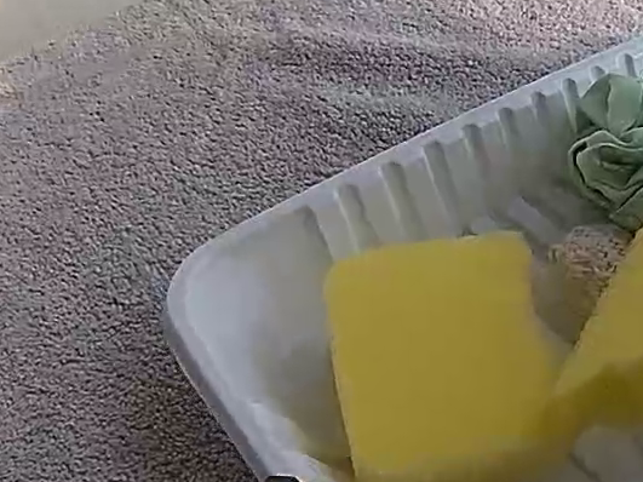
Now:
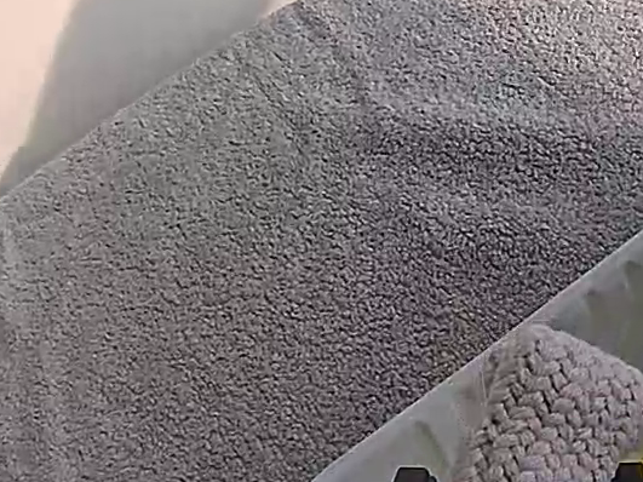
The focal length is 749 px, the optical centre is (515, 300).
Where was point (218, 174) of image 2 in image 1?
[140, 78]
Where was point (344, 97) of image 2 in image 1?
[261, 27]
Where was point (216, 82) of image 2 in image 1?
[146, 16]
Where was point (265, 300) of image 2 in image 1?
[170, 163]
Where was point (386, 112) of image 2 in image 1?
[299, 34]
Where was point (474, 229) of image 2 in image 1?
[367, 113]
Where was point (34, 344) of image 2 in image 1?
out of view
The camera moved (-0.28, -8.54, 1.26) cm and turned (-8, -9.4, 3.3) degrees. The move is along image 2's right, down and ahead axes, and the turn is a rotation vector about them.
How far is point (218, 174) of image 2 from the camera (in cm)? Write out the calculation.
In image 1: (140, 78)
Lens distortion: too large to triangulate
Estimated depth ≈ 30.6 cm
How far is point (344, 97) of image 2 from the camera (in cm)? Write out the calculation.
In image 1: (261, 27)
Lens distortion: too large to triangulate
Estimated depth ≈ 32.1 cm
